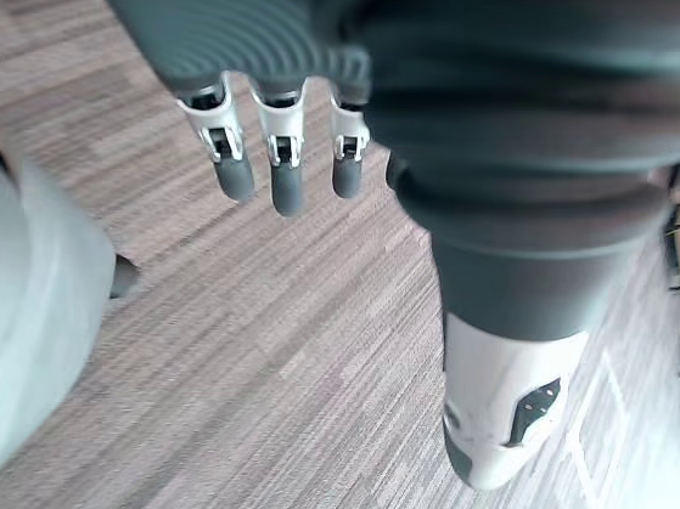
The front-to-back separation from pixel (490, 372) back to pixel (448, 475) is ninety centimetres.
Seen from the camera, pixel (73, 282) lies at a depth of nineteen centimetres.
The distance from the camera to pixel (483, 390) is ten centimetres.
